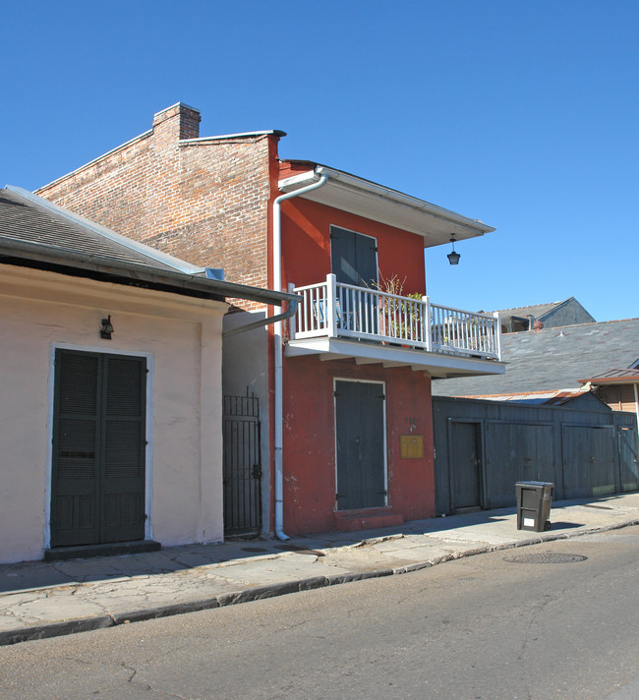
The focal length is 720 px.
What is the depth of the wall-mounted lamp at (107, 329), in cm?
989.1
